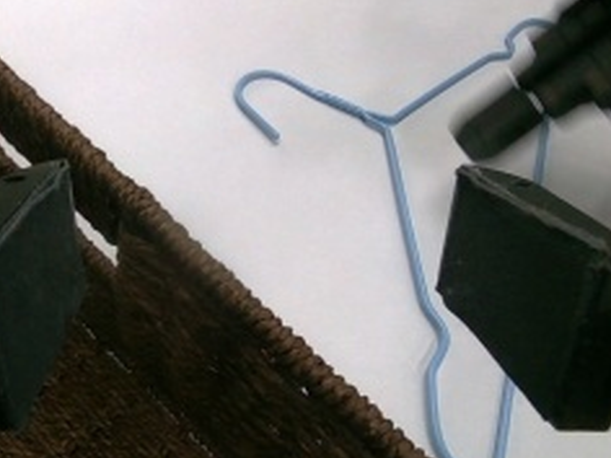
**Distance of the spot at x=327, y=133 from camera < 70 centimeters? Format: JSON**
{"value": true}

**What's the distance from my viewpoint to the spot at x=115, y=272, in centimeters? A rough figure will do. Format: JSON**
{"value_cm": 19}

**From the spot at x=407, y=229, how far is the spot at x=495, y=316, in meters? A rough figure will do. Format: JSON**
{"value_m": 0.23}

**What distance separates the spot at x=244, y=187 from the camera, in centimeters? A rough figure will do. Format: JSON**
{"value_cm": 31}

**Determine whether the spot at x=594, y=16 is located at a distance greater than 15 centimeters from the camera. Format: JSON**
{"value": true}

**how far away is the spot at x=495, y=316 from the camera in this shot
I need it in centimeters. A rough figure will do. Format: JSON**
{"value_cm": 10}

